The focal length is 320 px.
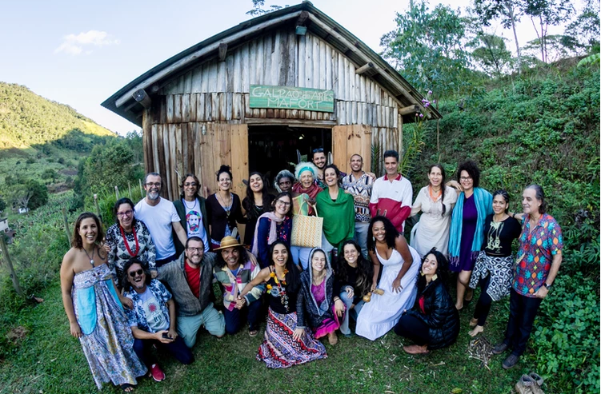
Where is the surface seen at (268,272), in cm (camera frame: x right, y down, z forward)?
(-37, 87, 363)

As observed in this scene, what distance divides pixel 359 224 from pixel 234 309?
1978 millimetres

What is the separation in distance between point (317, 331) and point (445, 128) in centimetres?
784

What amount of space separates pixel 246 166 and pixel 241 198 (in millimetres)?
595

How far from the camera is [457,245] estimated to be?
12.4 feet

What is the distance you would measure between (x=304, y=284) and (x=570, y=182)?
16.8ft

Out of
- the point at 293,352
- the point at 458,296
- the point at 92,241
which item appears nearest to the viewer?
the point at 92,241

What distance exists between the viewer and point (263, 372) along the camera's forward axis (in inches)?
130

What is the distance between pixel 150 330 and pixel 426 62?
8750 mm

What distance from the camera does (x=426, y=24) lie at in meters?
8.38

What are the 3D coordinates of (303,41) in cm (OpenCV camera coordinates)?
(6, -293, 595)

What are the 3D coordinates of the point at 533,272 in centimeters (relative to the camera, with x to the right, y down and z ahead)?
(219, 71, 296)

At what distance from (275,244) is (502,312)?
2.95 meters

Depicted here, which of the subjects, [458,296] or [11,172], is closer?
[458,296]

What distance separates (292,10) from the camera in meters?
5.59

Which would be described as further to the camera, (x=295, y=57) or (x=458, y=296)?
(x=295, y=57)

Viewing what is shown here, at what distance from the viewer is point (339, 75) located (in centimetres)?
616

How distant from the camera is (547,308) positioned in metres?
3.54

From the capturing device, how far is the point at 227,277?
3764mm

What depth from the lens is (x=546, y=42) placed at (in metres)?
13.7

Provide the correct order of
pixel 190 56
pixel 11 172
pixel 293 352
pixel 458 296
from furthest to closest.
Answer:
1. pixel 11 172
2. pixel 190 56
3. pixel 458 296
4. pixel 293 352

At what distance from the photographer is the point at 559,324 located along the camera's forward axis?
332 cm
